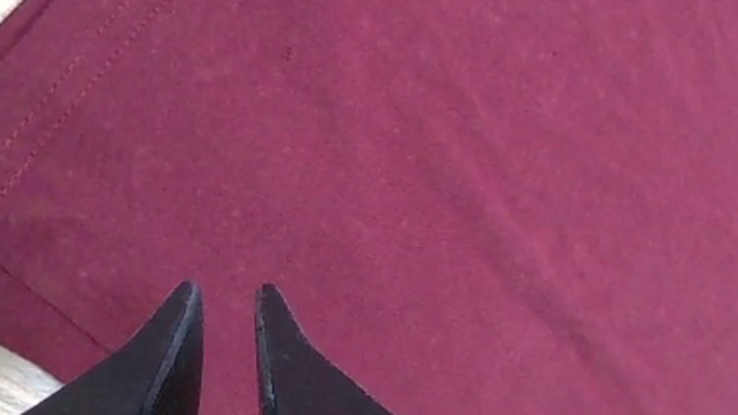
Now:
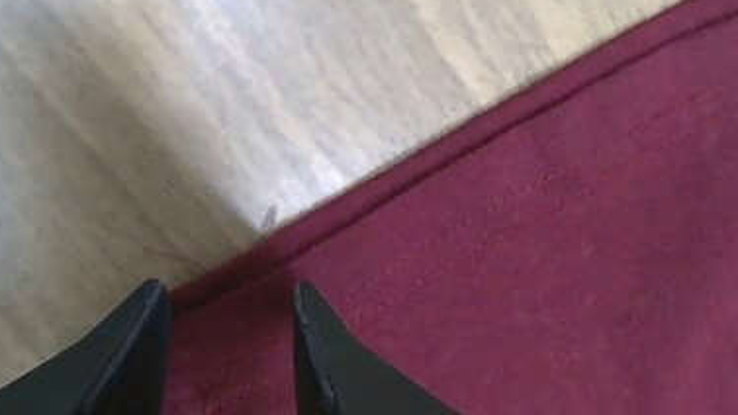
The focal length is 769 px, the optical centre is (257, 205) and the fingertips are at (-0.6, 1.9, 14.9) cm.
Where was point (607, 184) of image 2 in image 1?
out of view
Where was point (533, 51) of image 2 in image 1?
out of view
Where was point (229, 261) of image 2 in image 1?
out of view
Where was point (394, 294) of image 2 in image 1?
[91, 78]
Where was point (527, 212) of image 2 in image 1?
out of view
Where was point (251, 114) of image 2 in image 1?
out of view
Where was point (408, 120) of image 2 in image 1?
out of view
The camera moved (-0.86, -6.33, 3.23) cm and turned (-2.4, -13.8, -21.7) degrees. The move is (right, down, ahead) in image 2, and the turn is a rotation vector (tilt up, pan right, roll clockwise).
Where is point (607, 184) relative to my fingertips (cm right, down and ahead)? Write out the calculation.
In image 1: out of view, so can't triangulate
Depth ≈ 16.8 cm
Right of the camera = (x - centre x) · depth / focal length = (607 - 257) · 16.8 / 769 = 7.6 cm
Down from the camera = (y - centre y) · depth / focal length = (184 - 205) · 16.8 / 769 = -0.5 cm
From the fingertips = (right, down, depth) - fingertips = (7.6, -0.5, 16.8) - (-0.6, 1.9, 14.9) = (8.2, -2.4, 1.9) cm
Between the fingers? no
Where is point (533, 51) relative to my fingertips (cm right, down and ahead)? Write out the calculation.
In image 1: out of view, so can't triangulate
Depth ≈ 15.9 cm
Right of the camera = (x - centre x) · depth / focal length = (533 - 257) · 15.9 / 769 = 5.7 cm
Down from the camera = (y - centre y) · depth / focal length = (51 - 205) · 15.9 / 769 = -3.2 cm
From the fingertips = (right, down, depth) - fingertips = (5.7, -3.2, 15.9) - (-0.6, 1.9, 14.9) = (6.3, -5.1, 1.0) cm
Between the fingers? no
